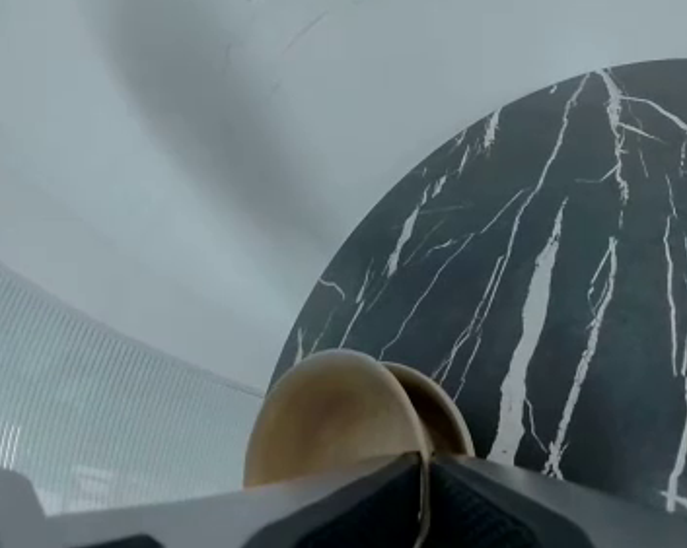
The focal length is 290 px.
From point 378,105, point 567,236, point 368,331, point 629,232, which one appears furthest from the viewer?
point 378,105

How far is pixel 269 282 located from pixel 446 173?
1.973ft

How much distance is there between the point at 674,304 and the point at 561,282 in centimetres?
7.2

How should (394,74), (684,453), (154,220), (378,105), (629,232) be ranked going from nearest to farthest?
(684,453), (629,232), (394,74), (378,105), (154,220)

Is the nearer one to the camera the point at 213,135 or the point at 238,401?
the point at 213,135

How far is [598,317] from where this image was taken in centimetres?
12.8

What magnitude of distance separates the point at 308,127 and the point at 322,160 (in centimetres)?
5.9

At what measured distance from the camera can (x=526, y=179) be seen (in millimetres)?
225

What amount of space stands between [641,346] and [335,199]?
50.4 centimetres

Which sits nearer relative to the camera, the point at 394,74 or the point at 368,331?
the point at 368,331

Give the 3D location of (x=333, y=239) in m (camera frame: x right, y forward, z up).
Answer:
(-0.021, 0.615, 0.070)

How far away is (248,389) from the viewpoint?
4.336 ft

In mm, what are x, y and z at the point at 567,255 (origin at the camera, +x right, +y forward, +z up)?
(150, 163, 17)

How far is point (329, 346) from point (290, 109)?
0.364m

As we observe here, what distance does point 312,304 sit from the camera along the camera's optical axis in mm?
340

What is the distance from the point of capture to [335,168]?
494 millimetres

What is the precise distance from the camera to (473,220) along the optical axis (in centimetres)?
24.1

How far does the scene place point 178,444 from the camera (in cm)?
104.3

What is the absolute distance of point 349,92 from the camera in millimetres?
392

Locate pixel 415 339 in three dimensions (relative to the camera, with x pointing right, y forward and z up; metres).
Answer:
(0.054, 0.215, -0.050)

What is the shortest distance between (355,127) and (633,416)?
467 millimetres

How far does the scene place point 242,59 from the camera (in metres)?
0.394
